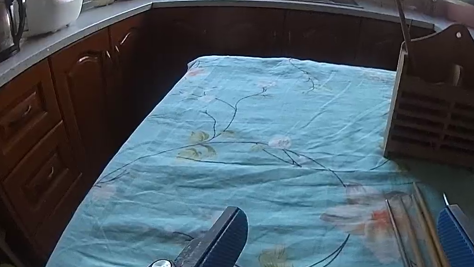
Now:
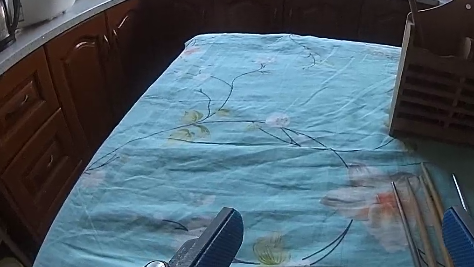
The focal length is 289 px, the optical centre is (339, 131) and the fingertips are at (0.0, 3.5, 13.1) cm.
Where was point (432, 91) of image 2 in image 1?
[424, 115]
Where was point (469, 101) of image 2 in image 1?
[458, 125]
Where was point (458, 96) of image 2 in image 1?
[449, 120]
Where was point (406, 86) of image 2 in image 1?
[399, 111]
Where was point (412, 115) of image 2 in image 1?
[405, 137]
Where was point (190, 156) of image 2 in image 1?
[197, 173]
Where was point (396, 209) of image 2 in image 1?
[389, 224]
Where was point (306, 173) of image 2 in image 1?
[307, 192]
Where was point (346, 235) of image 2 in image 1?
[344, 248]
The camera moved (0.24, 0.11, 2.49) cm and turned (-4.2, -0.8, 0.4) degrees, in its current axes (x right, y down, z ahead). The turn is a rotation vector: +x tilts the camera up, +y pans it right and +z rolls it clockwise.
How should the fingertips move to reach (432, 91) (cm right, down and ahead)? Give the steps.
In image 1: (424, 115)
Lens distortion: small
Without the rotation = (424, 115) rotated by (4.2, 0.8, -0.4) degrees = (429, 93)
Shift in x = 429 - 432 = -3 px, too small to triangulate
Depth ≈ 31.4 cm
Right of the camera ≈ 10.5 cm
Down from the camera ≈ -4.6 cm
Offset = (right, down, depth) - fingertips = (10.5, -4.6, 31.4) - (0.0, 3.5, 13.1) = (10.5, -8.1, 18.3) cm
Would the fingertips close on that exact spot? no
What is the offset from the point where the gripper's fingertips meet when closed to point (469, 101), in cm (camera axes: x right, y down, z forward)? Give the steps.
In image 1: (458, 125)
Lens distortion: too large to triangulate
Depth ≈ 31.3 cm
Right of the camera ≈ 15.2 cm
Down from the camera ≈ -3.5 cm
Offset = (right, down, depth) - fingertips = (15.2, -3.5, 31.3) - (0.0, 3.5, 13.1) = (15.2, -7.0, 18.2) cm
Would the fingertips close on that exact spot? no
